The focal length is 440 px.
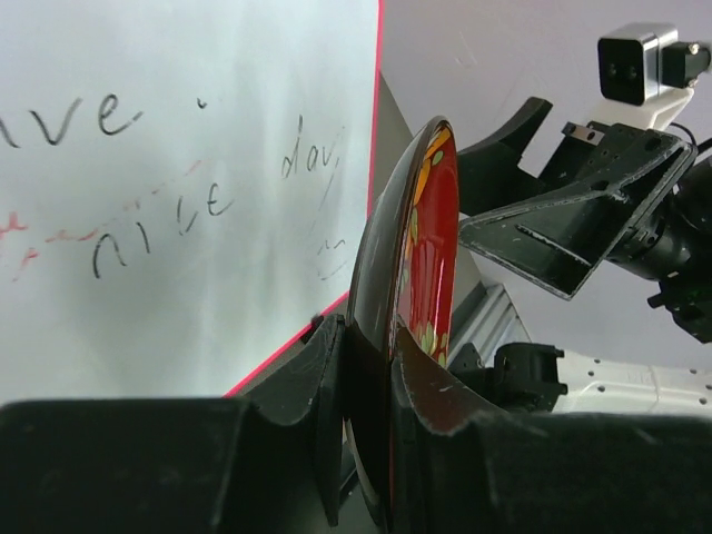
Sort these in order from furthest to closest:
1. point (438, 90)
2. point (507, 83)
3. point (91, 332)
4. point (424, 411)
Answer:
point (438, 90) > point (507, 83) > point (91, 332) > point (424, 411)

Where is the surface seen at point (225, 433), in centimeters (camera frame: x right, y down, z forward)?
(-1.1, 1.3, 3.4)

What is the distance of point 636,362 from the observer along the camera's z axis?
2.524 feet

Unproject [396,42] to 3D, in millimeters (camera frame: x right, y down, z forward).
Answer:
(62, -403, 774)

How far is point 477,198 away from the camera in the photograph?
334 mm

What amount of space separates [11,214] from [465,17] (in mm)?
722

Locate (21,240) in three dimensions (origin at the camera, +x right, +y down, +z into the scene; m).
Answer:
(-0.145, -0.011, 0.183)

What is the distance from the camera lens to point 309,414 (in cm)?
6.5

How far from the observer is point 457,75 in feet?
2.428

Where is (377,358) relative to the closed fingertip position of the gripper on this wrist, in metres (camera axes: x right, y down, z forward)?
(0.003, 0.003, -0.042)

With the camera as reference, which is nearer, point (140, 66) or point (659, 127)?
point (140, 66)

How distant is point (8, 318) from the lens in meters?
0.187

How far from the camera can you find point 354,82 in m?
0.367

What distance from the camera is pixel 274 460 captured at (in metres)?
0.050

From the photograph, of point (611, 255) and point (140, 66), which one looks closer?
point (140, 66)

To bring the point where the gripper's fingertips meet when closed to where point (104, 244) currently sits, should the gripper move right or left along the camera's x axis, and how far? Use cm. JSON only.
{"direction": "left", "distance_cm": 13.0}

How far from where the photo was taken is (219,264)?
291mm

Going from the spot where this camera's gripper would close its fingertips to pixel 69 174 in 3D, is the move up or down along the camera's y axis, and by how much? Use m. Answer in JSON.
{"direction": "up", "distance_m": 0.061}

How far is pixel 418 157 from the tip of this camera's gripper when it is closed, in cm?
5.8

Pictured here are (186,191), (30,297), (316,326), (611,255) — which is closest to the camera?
(30,297)

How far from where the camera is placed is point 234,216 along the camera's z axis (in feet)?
0.950

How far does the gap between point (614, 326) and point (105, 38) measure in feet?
2.728

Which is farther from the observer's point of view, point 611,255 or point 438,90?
point 438,90

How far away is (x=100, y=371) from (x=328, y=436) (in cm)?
20.8

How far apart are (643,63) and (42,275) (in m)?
0.339

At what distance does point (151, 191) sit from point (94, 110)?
4.9 centimetres

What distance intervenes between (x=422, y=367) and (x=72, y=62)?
0.632 feet
